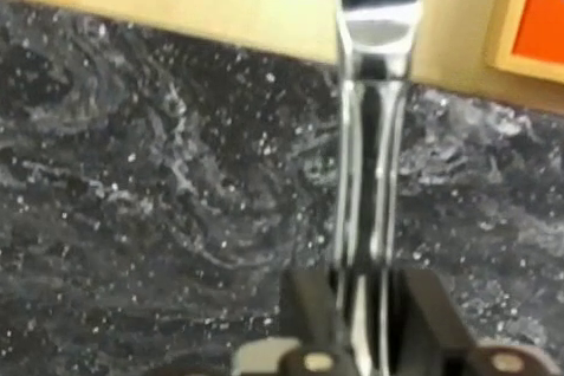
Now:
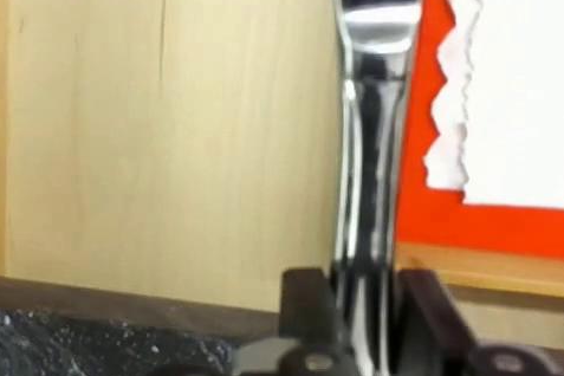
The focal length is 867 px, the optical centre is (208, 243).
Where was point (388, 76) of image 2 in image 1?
moved
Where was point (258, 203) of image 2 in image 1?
hidden
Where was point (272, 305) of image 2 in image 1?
hidden
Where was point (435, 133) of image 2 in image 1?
out of view
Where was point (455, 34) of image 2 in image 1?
out of view
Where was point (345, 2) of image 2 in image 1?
moved
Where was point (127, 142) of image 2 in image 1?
out of view
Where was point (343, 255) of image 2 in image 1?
on the gripper
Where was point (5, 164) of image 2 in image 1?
out of view
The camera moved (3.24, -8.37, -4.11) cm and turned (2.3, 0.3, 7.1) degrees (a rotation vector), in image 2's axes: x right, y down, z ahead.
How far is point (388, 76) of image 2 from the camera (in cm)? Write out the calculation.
Match in image 1: it moved, so can't triangulate
Estimated depth ≈ 15.4 cm
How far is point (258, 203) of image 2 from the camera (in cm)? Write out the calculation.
Match in image 1: hidden, so can't triangulate
Estimated depth ≈ 46.4 cm
